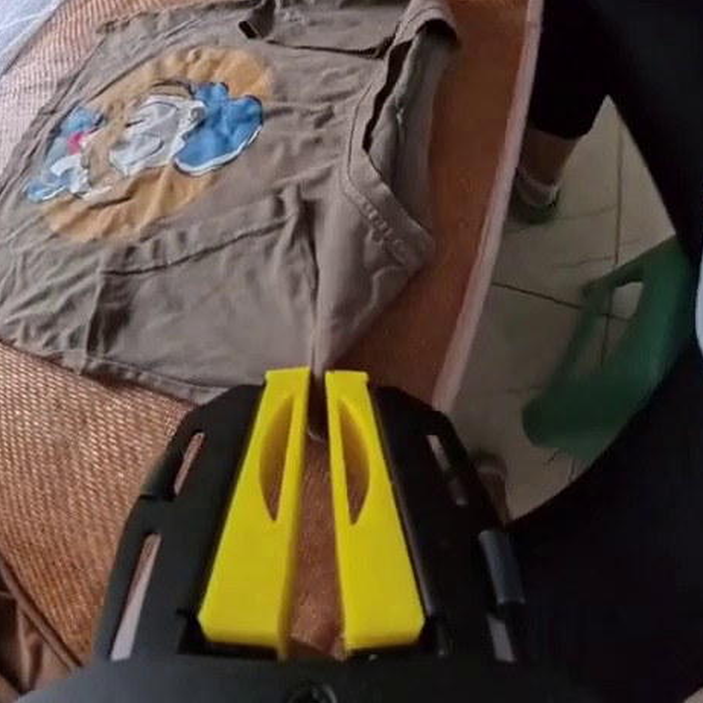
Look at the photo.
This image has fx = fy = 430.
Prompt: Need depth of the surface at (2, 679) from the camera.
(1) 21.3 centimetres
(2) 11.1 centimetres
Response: 1

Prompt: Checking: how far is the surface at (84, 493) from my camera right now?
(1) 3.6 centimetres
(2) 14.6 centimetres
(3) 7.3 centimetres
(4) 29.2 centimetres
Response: 4

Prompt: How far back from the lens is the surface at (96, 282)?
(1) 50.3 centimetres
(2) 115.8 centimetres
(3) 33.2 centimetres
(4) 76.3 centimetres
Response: 3

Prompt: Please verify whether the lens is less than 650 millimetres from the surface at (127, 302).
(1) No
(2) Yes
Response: 2

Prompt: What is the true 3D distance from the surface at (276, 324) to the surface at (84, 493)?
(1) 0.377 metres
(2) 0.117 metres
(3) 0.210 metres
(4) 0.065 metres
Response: 3

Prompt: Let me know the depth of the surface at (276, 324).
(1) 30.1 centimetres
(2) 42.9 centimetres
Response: 1

